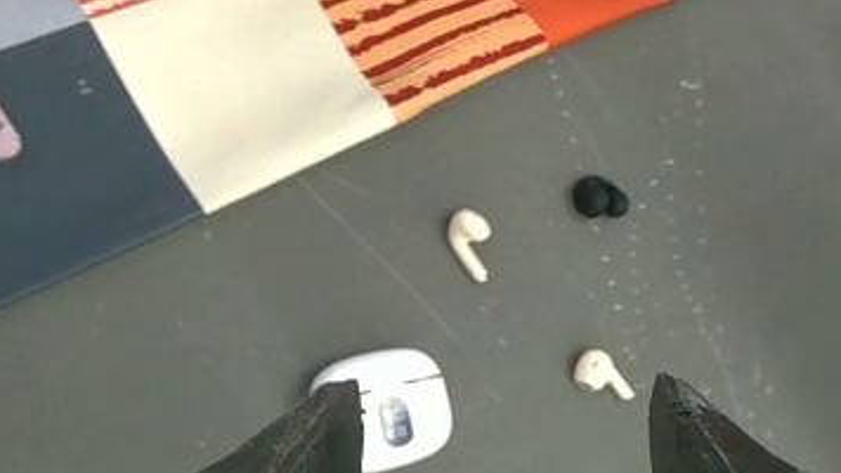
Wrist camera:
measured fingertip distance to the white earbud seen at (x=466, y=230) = 10.0 inches
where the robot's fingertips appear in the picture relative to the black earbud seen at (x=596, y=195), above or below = below
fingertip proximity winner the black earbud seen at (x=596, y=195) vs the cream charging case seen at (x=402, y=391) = the cream charging case
